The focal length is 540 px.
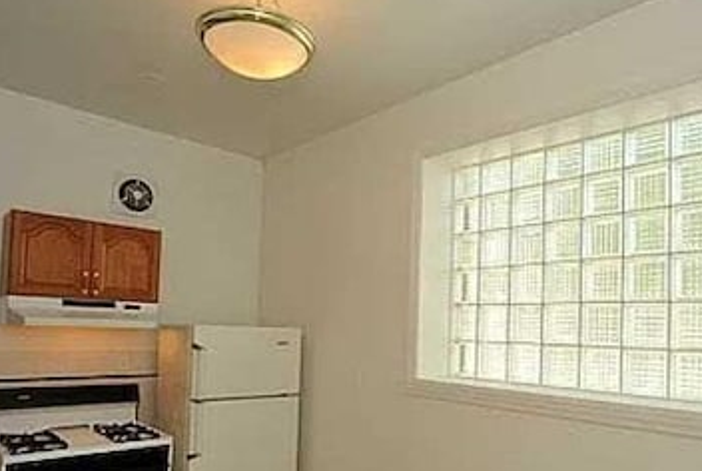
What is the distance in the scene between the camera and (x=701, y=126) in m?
1.78

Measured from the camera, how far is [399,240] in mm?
2665

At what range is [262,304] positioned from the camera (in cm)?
369

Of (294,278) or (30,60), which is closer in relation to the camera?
(30,60)

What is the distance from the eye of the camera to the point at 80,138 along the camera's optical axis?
323 cm

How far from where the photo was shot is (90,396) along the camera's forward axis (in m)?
3.02

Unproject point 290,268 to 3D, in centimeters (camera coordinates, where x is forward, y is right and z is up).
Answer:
(345, -36, -22)

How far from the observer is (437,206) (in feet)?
8.55

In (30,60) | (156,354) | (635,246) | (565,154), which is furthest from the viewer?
(156,354)

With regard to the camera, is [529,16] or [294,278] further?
[294,278]

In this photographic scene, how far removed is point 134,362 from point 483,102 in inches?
93.7

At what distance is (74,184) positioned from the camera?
10.5 ft

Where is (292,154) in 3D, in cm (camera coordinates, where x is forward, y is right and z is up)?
(359, -35, 49)

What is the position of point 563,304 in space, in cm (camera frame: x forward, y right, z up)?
(213, 89, -29)

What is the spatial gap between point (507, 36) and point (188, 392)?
7.35 ft

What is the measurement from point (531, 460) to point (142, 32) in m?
2.23

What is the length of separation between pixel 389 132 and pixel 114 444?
6.50 ft

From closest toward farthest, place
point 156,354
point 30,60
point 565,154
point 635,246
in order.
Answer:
point 635,246 → point 565,154 → point 30,60 → point 156,354

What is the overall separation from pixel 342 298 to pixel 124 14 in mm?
1574

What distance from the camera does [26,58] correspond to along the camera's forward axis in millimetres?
2663

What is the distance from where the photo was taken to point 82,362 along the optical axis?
3060mm

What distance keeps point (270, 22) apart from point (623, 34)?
1180 mm

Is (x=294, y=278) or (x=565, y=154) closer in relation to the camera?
(x=565, y=154)
